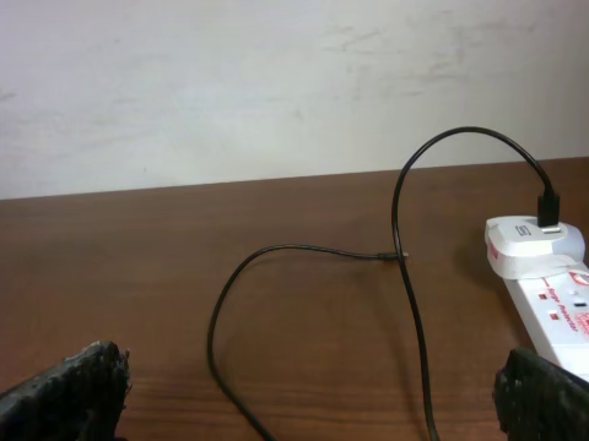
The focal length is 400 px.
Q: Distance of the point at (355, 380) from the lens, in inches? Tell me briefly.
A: Roughly 11.5 in from the viewpoint.
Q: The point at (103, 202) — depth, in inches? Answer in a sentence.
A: I'd say 26.1 in.
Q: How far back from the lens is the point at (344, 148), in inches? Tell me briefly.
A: About 23.9 in from the camera.
